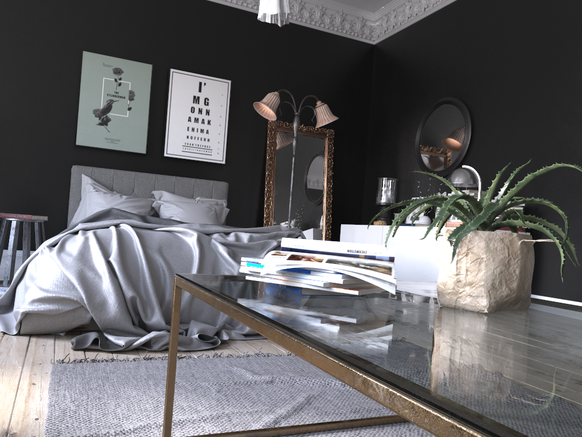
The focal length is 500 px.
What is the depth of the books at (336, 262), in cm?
131.3
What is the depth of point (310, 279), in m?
1.361
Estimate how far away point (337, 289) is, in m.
1.327
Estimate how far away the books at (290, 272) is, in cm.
137.3
